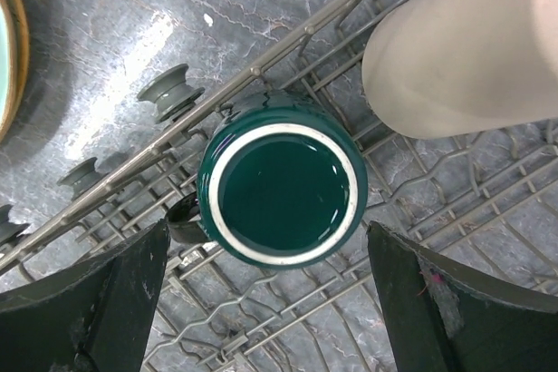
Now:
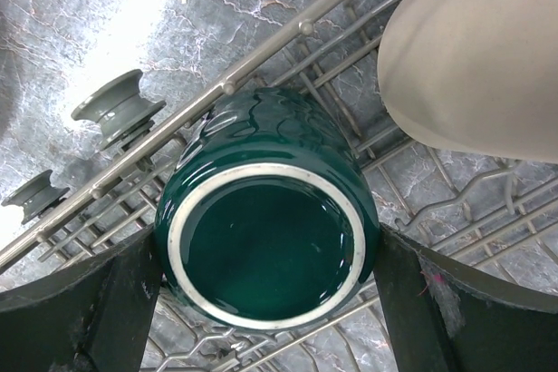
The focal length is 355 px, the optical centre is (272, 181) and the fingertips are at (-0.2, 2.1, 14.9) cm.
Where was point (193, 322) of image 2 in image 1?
[206, 303]
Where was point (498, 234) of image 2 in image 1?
[468, 215]
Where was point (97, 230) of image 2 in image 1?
[126, 216]
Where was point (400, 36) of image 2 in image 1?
[379, 46]
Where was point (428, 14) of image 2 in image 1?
[395, 27]
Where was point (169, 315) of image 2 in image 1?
[185, 296]
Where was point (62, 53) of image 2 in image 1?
[110, 64]
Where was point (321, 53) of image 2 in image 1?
[317, 63]
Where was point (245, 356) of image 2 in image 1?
[252, 334]
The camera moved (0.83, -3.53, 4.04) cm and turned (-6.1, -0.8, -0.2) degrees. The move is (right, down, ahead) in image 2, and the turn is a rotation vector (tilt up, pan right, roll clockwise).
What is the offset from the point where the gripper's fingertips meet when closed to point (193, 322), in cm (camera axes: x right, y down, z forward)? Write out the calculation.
Same point in image 1: (206, 303)
Lens distortion: small
Without the rotation = (206, 303) rotated by (6.1, 0.8, 0.2) degrees = (213, 262)
Shift in y = 262 − 322 = -60 px
Pixels from centre = 262 − 181 = 81 px
Depth = (focal length × move down − pixels from centre × move ahead) / shift = (355 × (-3.53) − 81 × 4.04) / (-60) = (-1253.15 − 327.24) / (-60) = -1580.39 / (-60) = 26.3 cm
Right of the camera = (x − centre x) × depth / focal length = (193 − 272) × 26.3 / 355 = -5.9 cm
Down from the camera = (y − centre y) × depth / focal length = (322 − 181) × 26.3 / 355 = 10.4 cm
Offset = (right, down, depth) − fingertips = (-5.9, 10.4, 26.3) − (-0.2, 2.1, 14.9) = (-5.7, 8.3, 11.4) cm
Would the fingertips close on that exact spot? no
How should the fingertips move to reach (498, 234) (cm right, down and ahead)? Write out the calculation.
Same point in image 1: (468, 215)
Lens distortion: small
Without the rotation = (468, 215) rotated by (6.1, 0.8, 0.2) degrees = (474, 178)
Shift in y = 178 − 234 = -56 px
Pixels from centre = 178 − 181 = -3 px
Depth = (focal length × move down − pixels from centre × move ahead) / shift = (355 × (-3.53) − (-3) × 4.04) / (-56) = (-1253.15 − (-12.12)) / (-56) = -1241.03 / (-56) = 22.2 cm
Right of the camera ≈ 14.4 cm
Down from the camera ≈ 3.4 cm
Offset = (right, down, depth) − fingertips = (14.4, 3.4, 22.2) − (-0.2, 2.1, 14.9) = (14.6, 1.3, 7.3) cm
Would the fingertips close on that exact spot? no
